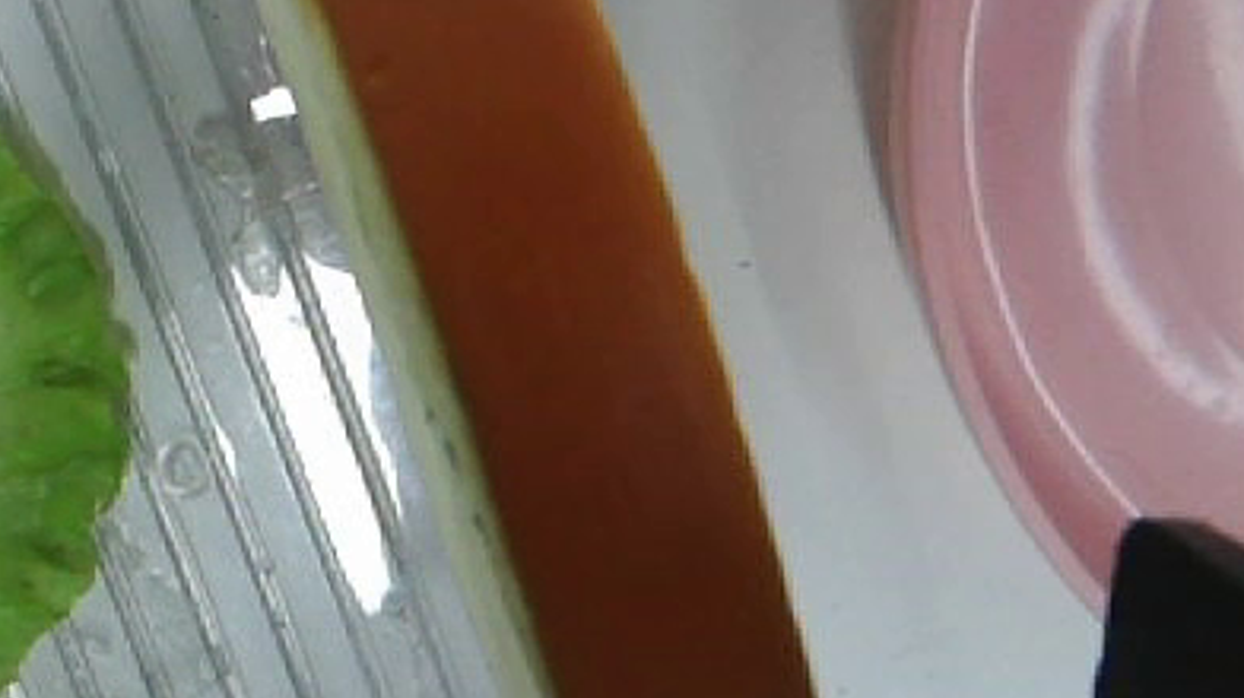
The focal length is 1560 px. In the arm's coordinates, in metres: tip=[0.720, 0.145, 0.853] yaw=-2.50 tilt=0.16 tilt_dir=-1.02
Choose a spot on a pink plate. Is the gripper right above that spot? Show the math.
Pink plate: at (1191, 147)
Where the gripper would land: (443, 274)
Offset right in the image: about 0.113 m
Offset up in the image: about 0.022 m
Image right, in the arm's axes = (cos(yaw), sin(yaw)) = (cos(-2.50), sin(-2.50)) = (-0.801, -0.598)
Image up, in the arm's axes = (-sin(yaw), cos(yaw)) = (0.598, -0.801)
Move = offset right * image right + offset up * image up = 0.113 * (-0.801, -0.598) + 0.022 * (0.598, -0.801) = (-0.077, -0.085) m
New position = tip + move = (0.720, 0.145) + (-0.077, -0.085) = (0.643, 0.060) m
Length of the move = sqrt((-0.077)^2 + (-0.085)^2) = 0.115 m
Lined up (within 0.02 m)? 0.115 >= 0.02, so no
